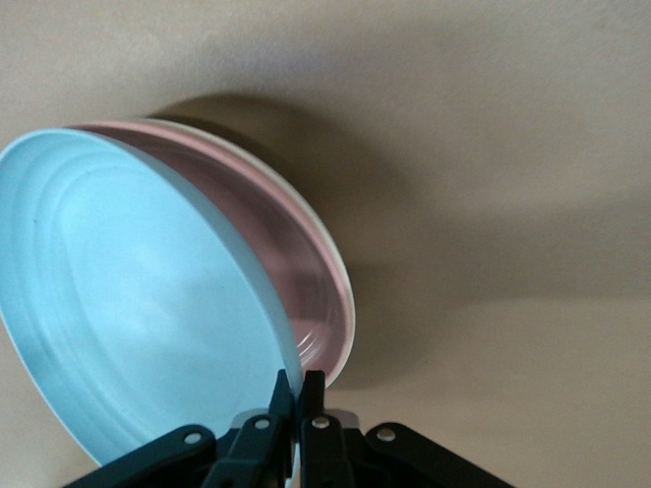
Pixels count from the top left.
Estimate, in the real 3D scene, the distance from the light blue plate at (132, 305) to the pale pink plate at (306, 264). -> 8.4 cm
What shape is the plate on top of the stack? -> Round
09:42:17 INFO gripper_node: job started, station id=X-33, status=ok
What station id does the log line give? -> X-33
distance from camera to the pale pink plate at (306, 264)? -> 19.3 cm
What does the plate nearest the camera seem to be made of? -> It seems to be made of plastic.
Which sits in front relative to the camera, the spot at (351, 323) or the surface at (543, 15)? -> The surface at (543, 15)
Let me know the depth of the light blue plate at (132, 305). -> 18.5 cm
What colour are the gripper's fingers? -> Black
